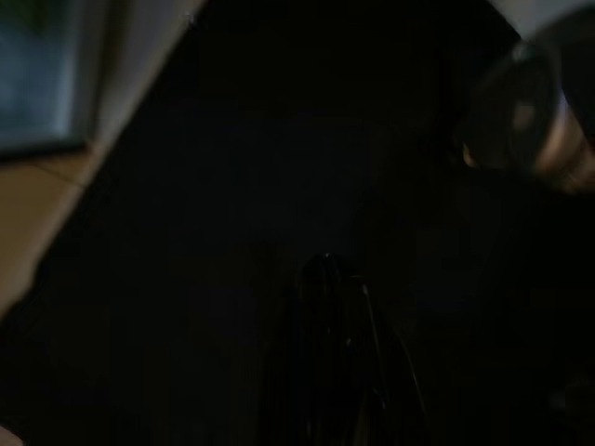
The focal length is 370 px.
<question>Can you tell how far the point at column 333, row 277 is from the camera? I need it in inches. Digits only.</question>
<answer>3.4</answer>
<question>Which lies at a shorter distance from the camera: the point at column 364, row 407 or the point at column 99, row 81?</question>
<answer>point at column 364, row 407</answer>
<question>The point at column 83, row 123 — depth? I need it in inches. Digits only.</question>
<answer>22.3</answer>
